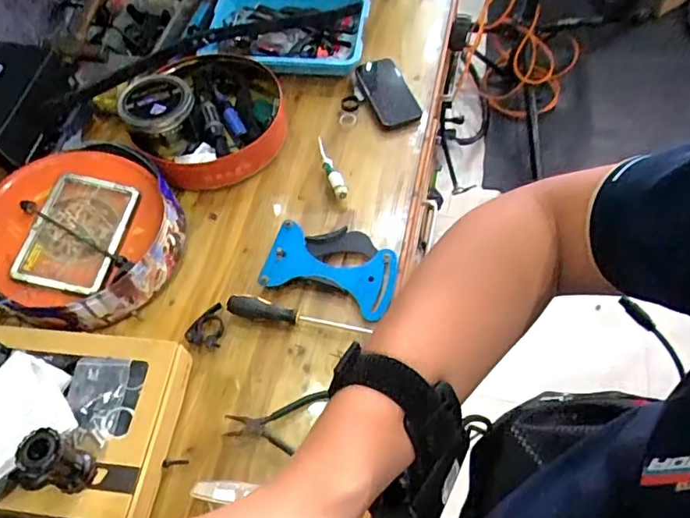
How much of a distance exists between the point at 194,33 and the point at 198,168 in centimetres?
34.2

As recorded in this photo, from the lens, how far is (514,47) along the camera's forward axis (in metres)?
2.417

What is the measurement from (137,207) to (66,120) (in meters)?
0.270

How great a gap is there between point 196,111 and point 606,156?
2079 millimetres

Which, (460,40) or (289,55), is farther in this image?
(460,40)

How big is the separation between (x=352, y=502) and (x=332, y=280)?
23.11 inches

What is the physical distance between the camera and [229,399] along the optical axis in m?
0.757

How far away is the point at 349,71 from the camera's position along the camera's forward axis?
3.619 feet

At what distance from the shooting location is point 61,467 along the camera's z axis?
1.908 feet

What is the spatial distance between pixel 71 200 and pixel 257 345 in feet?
1.199

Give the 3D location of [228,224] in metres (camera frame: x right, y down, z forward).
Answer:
(-0.195, -0.058, 0.899)

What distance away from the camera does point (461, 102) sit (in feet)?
7.539

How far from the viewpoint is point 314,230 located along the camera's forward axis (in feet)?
2.905

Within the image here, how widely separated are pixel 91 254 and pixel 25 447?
0.969 feet

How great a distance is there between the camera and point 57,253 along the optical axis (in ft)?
2.531

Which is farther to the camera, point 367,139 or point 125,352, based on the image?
point 367,139

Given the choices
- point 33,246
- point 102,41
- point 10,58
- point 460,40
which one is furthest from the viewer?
point 460,40

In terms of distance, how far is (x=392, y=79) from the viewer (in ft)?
3.344

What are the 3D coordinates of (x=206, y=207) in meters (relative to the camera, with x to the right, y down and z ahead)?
(-0.237, -0.088, 0.912)

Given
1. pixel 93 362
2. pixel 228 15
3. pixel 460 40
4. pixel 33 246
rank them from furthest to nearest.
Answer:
pixel 460 40 > pixel 228 15 > pixel 33 246 > pixel 93 362

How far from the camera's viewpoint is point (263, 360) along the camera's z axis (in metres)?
0.768

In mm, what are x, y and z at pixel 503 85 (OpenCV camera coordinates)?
(701, -770, 2406)

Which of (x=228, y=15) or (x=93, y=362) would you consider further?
(x=228, y=15)
